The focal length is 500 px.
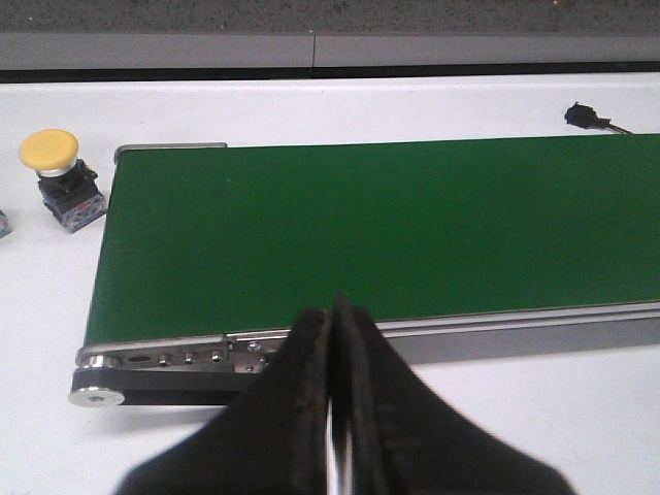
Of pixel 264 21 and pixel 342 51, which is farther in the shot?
pixel 342 51

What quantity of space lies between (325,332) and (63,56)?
50.0cm

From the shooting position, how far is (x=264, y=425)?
70 mm

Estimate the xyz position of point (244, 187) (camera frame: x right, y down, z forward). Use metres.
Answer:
(-0.060, -0.026, 0.354)

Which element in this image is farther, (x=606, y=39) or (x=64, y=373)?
(x=606, y=39)

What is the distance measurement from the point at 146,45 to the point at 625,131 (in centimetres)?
48.5

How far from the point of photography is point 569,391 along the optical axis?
35.1 cm

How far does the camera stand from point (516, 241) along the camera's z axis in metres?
0.34

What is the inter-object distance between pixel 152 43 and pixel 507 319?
0.41m

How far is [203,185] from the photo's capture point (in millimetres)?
352

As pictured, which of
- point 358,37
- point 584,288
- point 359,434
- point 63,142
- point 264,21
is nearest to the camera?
point 359,434

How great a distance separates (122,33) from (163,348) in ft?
1.09

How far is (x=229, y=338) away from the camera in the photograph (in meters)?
0.28

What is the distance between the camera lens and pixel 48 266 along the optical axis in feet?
1.25

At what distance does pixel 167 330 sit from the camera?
0.28 meters

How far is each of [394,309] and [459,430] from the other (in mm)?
238

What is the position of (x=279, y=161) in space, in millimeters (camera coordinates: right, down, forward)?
(-37, -46, 371)

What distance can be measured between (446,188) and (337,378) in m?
0.28

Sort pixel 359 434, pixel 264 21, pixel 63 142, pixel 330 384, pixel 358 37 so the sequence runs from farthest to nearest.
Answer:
pixel 358 37
pixel 264 21
pixel 63 142
pixel 330 384
pixel 359 434

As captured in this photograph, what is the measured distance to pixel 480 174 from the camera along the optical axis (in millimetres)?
377

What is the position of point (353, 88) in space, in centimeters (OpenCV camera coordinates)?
(2.4, -14.4, 53.5)

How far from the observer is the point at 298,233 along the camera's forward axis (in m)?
0.33
